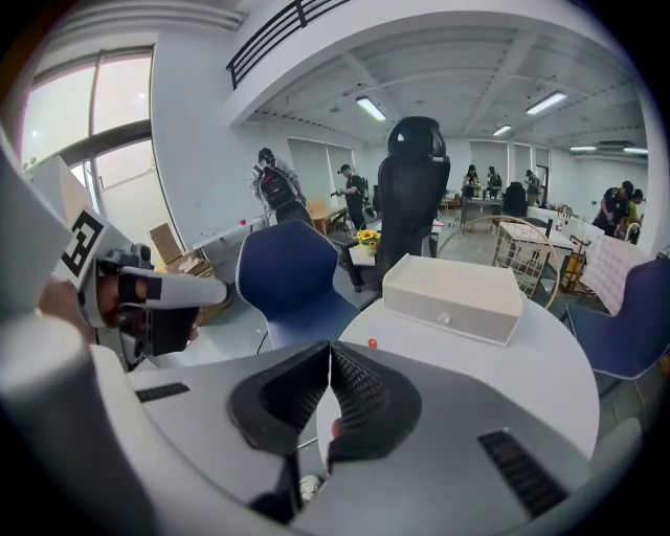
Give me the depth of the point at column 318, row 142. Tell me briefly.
Roughly 11.3 feet from the viewpoint.

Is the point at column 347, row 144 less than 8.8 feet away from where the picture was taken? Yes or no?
no

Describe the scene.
This is a fisheye view of a bright, white-walled room with tall windows on the left and ceiling lights. A round white table stands near the camera, with blue chairs and a black high-backed office chair around it. Several people are standing at desks and tables in the background.

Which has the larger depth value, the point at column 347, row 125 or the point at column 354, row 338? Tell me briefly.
The point at column 347, row 125 is more distant.

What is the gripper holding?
The gripper doesn't appear to be holding anything; its dark jaw tips are close together with nothing clearly between them.

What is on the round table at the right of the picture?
It is a white box with a small round knob on its front.

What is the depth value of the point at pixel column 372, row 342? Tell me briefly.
I'd estimate 0.9 feet.

